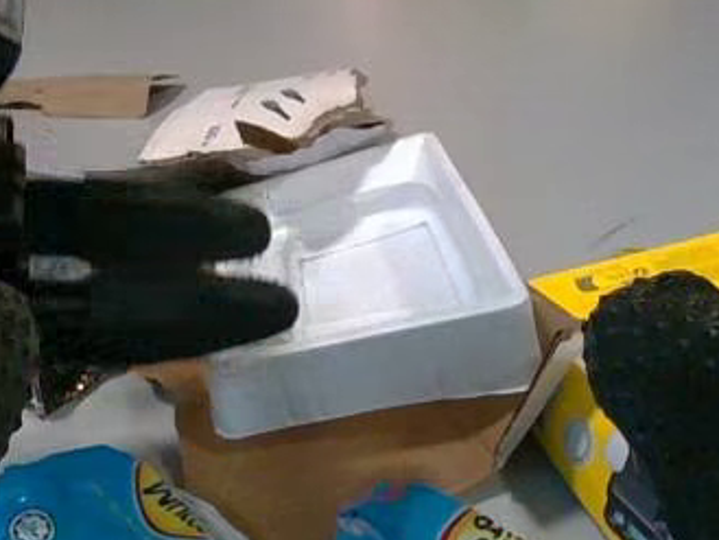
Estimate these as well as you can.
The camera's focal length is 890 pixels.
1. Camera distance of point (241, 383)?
24.1 centimeters
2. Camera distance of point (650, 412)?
9.6 centimeters
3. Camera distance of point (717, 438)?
8.3 centimeters
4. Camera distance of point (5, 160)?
21.1 centimeters
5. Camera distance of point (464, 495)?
25.9 centimeters
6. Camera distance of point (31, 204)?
21.5 centimeters
